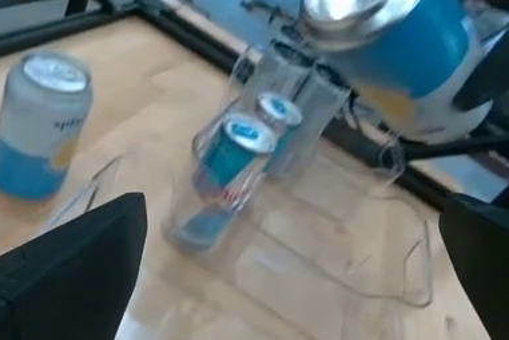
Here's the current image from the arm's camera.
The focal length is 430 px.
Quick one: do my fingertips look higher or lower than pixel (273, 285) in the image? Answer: Higher
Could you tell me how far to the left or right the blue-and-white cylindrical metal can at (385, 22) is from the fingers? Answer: Right by 4.1 cm
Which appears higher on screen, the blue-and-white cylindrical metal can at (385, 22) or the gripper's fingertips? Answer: The blue-and-white cylindrical metal can at (385, 22)
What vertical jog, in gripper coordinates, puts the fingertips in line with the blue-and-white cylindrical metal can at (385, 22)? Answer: Up by 4.0 cm
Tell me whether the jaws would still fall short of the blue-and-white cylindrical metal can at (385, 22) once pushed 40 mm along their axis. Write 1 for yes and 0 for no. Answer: 1
